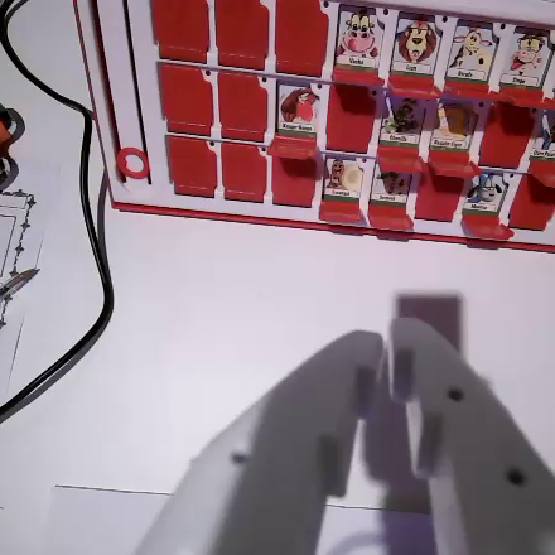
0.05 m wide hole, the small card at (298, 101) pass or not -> Yes
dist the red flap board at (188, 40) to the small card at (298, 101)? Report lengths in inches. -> 2.7 in
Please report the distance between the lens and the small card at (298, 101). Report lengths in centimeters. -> 26.7 cm
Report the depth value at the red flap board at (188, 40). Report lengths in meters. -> 0.245 m
